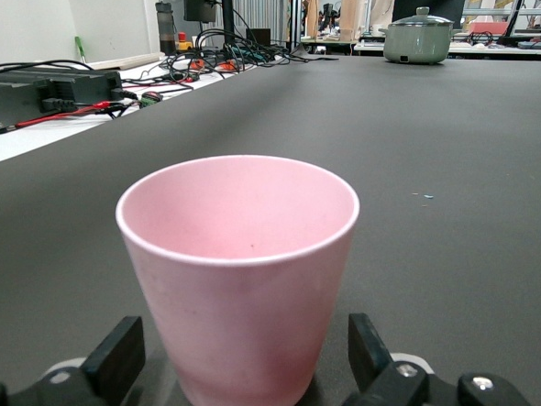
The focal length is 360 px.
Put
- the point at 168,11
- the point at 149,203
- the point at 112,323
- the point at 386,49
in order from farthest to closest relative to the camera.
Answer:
the point at 168,11, the point at 386,49, the point at 112,323, the point at 149,203

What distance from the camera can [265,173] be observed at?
0.143 meters

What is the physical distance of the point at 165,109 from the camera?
1.990ft

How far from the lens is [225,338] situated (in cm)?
9.7

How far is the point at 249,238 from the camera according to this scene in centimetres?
15.4

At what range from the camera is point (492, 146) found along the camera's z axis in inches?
17.04

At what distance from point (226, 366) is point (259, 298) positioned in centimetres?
3.3

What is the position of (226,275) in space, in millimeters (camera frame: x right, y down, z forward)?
(-10, 17, 83)

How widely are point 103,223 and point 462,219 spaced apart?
269 millimetres

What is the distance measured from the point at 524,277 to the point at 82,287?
0.254m

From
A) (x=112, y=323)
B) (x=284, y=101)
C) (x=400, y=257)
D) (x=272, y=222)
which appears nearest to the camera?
(x=272, y=222)

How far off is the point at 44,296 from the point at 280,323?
0.156 metres

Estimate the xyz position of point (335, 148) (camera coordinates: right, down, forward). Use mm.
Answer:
(76, -64, 419)

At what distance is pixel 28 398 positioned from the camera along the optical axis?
102 mm

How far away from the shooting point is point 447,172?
1.154 ft

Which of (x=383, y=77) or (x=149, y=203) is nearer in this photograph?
(x=149, y=203)

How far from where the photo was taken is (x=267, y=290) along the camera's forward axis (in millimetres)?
87

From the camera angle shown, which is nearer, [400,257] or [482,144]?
[400,257]

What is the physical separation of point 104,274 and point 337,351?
138 millimetres

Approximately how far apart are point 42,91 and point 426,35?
125.6 cm

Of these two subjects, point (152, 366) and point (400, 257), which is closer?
point (152, 366)

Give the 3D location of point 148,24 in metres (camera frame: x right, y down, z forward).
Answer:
(-0.844, -1.233, 2.439)

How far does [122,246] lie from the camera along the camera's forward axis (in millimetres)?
232
